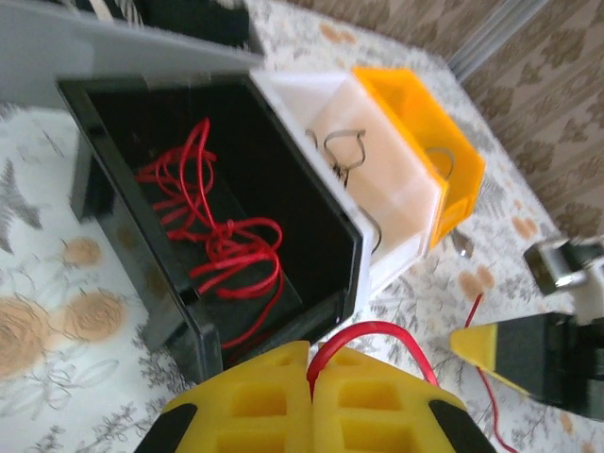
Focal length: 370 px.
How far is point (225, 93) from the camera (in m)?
0.24
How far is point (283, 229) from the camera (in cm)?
26.5
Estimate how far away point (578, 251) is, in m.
0.28
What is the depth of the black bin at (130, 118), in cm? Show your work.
Actual size ≈ 12.8 cm
Edge pixels: (115, 251), (299, 150)
Size in pixels = √((299 − 115)² + (251 − 150)²) = 210 px
Depth = focal length × actual size / size in pixels = 370 × 12.8 / 210 = 22.6 cm
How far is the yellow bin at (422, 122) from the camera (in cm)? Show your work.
Actual size ≈ 18.1 cm
Edge pixels: (396, 69), (463, 219)
Size in pixels = √((463 − 396)² + (219 − 69)²) = 164 px
Depth = focal length × actual size / size in pixels = 370 × 18.1 / 164 = 40.8 cm
